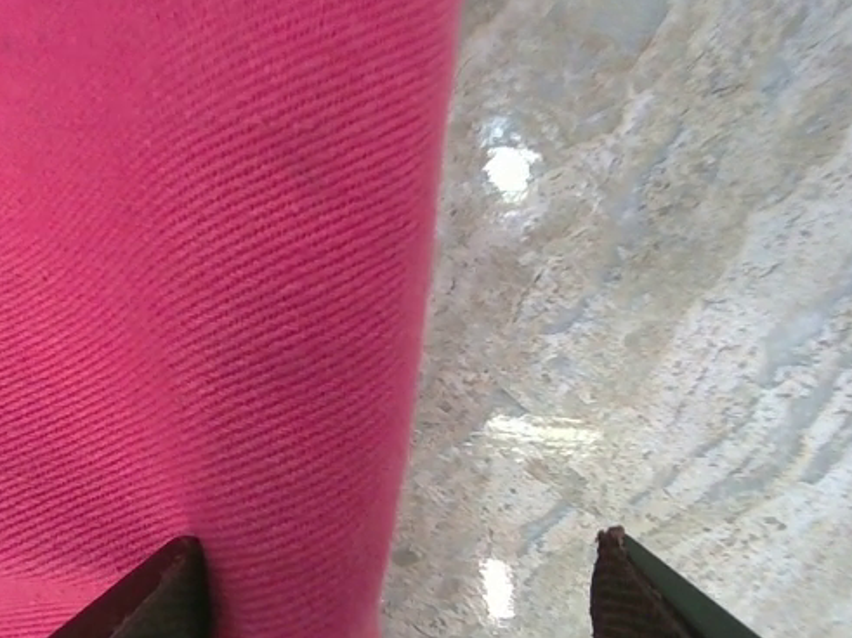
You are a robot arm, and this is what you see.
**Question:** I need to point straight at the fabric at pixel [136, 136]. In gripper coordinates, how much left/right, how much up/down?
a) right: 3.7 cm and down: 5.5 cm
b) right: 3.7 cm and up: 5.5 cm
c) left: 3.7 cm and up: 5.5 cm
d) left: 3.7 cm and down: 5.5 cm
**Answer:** c)

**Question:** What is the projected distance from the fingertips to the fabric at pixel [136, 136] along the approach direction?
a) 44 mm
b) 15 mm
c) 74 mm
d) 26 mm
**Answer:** d)

